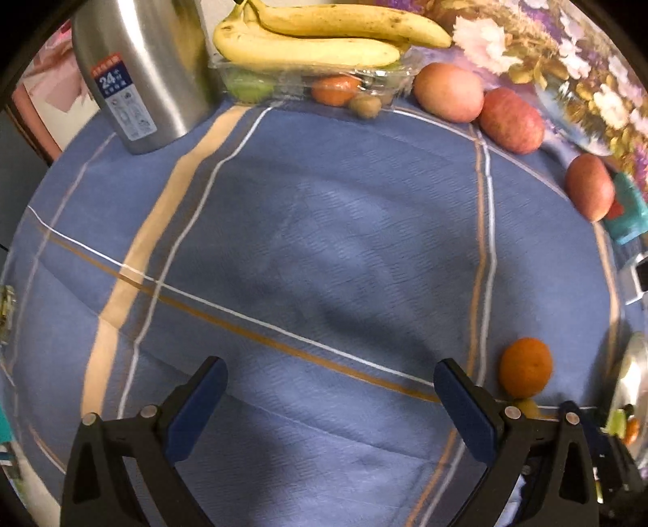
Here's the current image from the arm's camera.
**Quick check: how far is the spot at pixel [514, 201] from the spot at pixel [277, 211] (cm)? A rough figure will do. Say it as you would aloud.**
Nineteen centimetres.

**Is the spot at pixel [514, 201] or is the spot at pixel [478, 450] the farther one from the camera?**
The spot at pixel [514, 201].

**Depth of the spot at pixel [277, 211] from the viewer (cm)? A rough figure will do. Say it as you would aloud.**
Fourteen centimetres.

